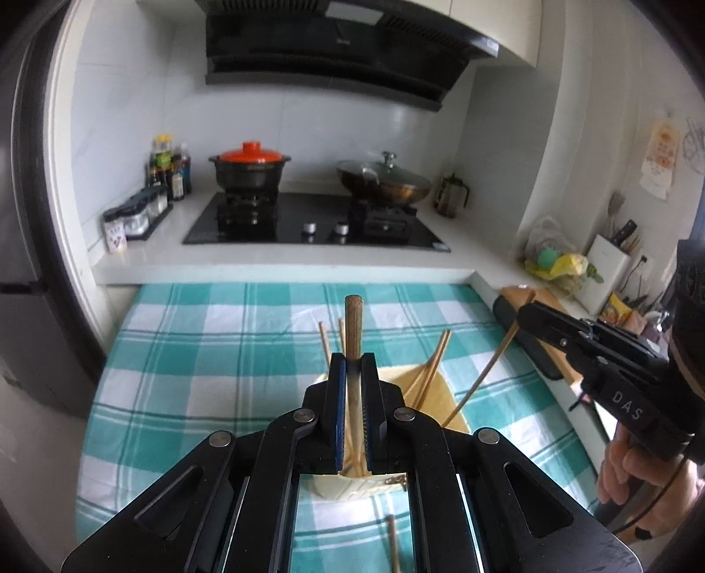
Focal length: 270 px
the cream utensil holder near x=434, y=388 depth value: 31.5 cm.
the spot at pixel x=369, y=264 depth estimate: 64.5 cm.
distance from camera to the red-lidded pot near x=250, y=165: 64.3 cm.
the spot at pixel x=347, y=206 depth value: 95.3 cm.
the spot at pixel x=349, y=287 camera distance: 64.3 cm.
